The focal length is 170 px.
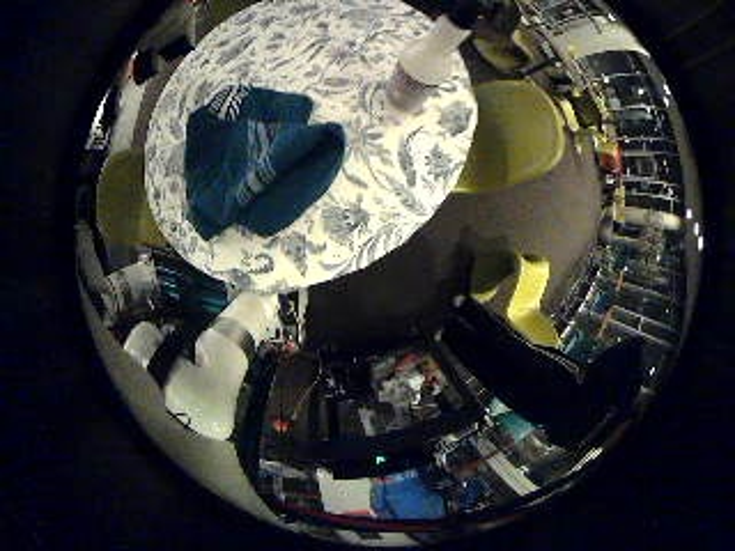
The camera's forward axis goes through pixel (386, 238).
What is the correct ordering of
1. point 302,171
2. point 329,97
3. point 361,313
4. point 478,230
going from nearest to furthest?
1. point 302,171
2. point 329,97
3. point 361,313
4. point 478,230

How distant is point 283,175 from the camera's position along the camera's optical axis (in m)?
0.212

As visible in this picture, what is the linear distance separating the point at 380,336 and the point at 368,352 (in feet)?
0.767

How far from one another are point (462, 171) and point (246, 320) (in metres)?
0.881

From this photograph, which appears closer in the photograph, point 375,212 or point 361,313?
point 375,212

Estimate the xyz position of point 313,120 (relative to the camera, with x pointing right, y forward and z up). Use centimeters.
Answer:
(-14.3, 27.2, 20.8)

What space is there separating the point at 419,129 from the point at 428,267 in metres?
1.156

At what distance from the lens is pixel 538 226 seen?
5.177ft

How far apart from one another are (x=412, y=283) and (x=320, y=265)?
3.681 ft

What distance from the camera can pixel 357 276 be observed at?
1.211 metres

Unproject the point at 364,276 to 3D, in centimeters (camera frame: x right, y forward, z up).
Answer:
(-18.7, 122.5, -32.6)

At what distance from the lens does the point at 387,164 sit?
320 mm

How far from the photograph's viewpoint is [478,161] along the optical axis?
0.653 meters

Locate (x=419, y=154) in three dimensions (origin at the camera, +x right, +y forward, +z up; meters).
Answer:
(0.060, 0.335, 0.157)

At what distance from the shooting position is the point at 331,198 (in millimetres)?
302

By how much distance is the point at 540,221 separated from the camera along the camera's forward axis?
1.579 meters

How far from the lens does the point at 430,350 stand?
1.110m

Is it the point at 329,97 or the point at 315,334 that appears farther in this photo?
the point at 315,334

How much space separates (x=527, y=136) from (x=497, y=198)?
1.032m

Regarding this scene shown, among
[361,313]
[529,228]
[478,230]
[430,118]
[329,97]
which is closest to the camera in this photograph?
[329,97]

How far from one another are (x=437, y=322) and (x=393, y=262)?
0.758m

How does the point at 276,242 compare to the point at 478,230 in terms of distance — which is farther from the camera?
the point at 478,230

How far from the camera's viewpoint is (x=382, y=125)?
308mm
